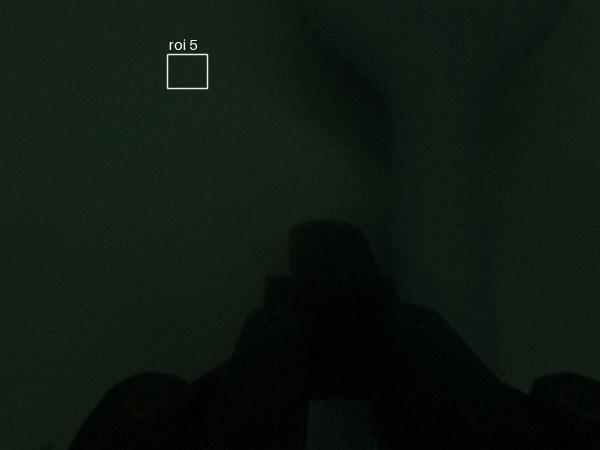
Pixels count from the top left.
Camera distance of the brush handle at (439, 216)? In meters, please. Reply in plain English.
Around 0.104 m.
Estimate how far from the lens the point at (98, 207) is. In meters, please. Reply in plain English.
Roughly 0.123 m.
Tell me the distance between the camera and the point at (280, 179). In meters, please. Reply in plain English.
That's 0.125 m.
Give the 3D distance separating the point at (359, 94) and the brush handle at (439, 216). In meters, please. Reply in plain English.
That's roughly 0.051 m.
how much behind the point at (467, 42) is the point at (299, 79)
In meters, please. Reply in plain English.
Something like 0.031 m.
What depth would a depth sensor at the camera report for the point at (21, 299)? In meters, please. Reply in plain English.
Roughly 0.117 m.
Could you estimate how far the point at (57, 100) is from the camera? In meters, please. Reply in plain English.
I'd say 0.129 m.
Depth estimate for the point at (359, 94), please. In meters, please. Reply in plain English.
I'd estimate 0.131 m.
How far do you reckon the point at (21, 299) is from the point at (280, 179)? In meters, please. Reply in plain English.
Somewhere around 0.085 m.
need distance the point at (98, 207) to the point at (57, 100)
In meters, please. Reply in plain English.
0.040 m
